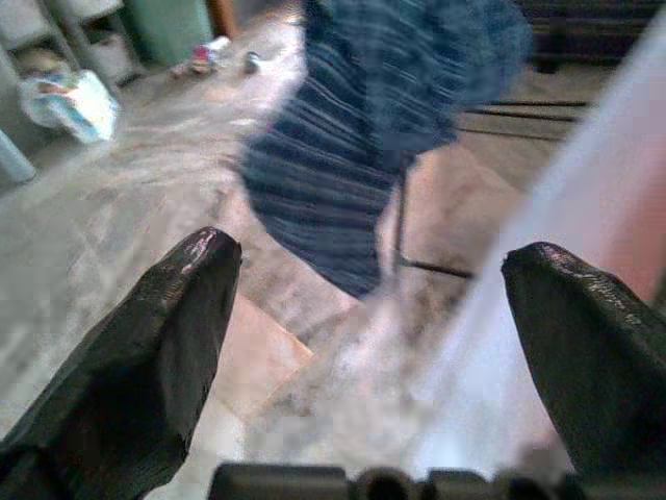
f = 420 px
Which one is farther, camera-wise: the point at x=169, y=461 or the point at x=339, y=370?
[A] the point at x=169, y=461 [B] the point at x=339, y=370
[B] the point at x=339, y=370
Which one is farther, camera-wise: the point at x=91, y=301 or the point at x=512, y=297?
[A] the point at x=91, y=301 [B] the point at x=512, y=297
[A] the point at x=91, y=301
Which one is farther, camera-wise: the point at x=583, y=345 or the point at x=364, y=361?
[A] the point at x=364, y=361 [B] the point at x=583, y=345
[A] the point at x=364, y=361
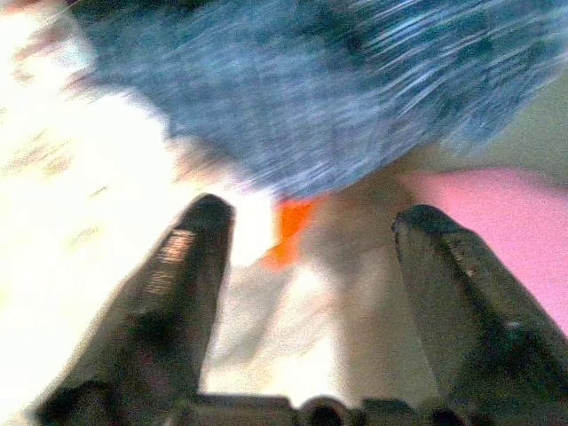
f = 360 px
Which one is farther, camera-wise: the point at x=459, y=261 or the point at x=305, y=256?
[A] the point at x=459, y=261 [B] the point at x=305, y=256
[B] the point at x=305, y=256
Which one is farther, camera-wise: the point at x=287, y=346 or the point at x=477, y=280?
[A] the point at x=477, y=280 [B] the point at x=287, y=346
[B] the point at x=287, y=346
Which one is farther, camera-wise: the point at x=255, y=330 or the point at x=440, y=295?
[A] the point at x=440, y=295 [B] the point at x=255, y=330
[B] the point at x=255, y=330
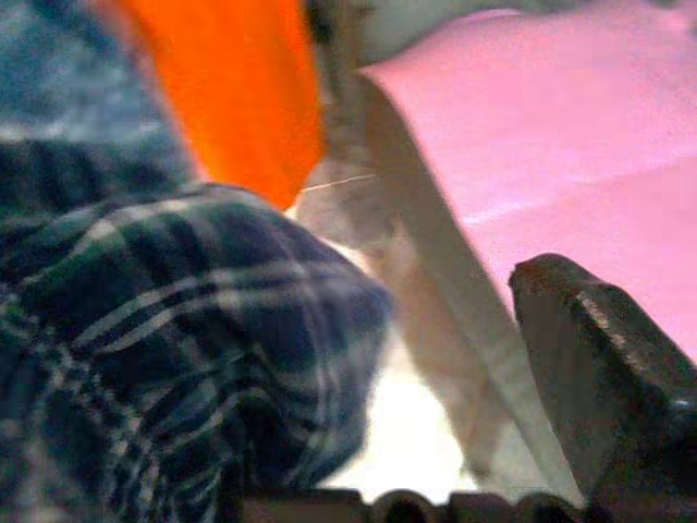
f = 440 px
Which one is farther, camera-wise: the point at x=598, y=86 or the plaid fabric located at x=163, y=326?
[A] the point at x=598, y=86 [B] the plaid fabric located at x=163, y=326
[A] the point at x=598, y=86
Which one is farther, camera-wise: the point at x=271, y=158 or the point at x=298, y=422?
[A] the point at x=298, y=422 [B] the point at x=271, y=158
[B] the point at x=271, y=158
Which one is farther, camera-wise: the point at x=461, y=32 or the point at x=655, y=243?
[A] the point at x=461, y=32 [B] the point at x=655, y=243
[A] the point at x=461, y=32
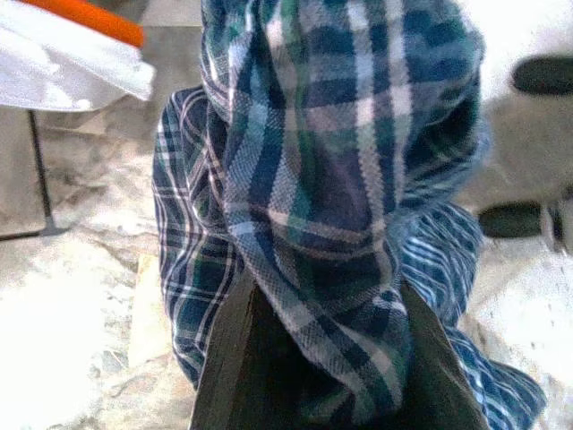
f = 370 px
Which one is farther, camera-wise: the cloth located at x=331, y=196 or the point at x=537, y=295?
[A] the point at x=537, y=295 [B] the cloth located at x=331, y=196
[A] the point at x=537, y=295
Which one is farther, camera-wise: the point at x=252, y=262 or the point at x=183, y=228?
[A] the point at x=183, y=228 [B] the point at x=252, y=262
[A] the point at x=183, y=228
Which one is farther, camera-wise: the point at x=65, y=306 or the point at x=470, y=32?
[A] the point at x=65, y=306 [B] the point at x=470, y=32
[A] the point at x=65, y=306
